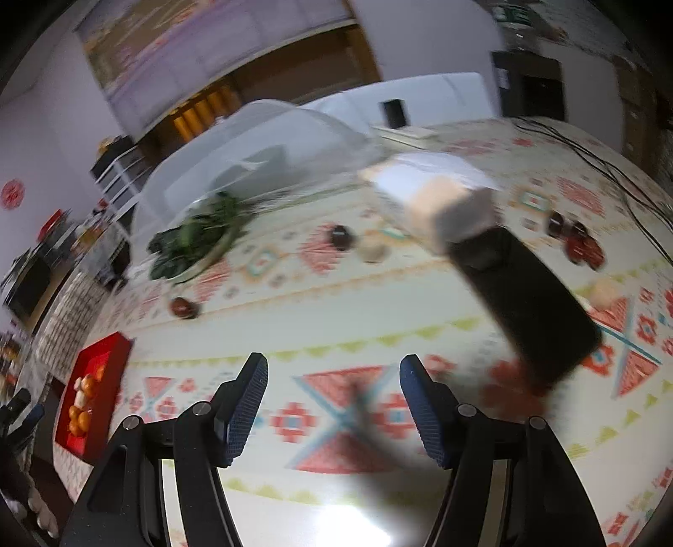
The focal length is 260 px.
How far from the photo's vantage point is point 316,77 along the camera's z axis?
1.047 meters

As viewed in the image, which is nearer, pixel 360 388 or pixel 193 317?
pixel 360 388

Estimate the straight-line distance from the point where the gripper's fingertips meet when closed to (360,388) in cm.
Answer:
6.5

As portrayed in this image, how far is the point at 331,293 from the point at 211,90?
64.10 inches

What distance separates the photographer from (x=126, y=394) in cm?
26.5

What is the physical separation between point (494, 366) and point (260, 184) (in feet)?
1.416

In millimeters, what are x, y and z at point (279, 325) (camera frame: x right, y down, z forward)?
(-52, 34, 251)

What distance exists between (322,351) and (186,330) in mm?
210

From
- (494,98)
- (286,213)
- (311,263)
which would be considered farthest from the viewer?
(494,98)

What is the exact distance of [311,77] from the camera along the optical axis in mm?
1045

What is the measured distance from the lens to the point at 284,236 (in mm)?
363

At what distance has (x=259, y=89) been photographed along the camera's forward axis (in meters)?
1.085

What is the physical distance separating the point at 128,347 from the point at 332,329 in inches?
14.36

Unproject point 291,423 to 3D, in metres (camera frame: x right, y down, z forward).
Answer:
(-0.031, 0.101, 0.178)

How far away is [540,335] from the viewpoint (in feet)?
0.448

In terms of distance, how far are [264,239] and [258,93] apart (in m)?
1.301

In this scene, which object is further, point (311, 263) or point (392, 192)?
point (311, 263)

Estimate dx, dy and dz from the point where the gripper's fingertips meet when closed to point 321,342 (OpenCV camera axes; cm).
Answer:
(-1.0, 0.8, 9.1)

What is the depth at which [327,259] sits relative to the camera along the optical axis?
292 millimetres

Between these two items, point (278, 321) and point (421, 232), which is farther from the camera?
point (278, 321)

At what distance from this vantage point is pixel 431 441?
0.072 metres

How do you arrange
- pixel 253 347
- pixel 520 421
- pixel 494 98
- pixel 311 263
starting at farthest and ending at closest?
1. pixel 494 98
2. pixel 311 263
3. pixel 253 347
4. pixel 520 421

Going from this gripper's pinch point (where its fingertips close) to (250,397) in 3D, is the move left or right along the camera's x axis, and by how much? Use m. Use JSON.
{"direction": "left", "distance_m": 0.032}

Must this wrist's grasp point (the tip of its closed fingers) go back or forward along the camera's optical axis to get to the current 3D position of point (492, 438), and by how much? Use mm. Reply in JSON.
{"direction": "back", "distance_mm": 71}

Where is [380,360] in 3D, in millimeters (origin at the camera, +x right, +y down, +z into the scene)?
(36, 53, 190)

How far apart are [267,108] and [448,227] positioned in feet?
1.334

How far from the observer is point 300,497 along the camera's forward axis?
136mm
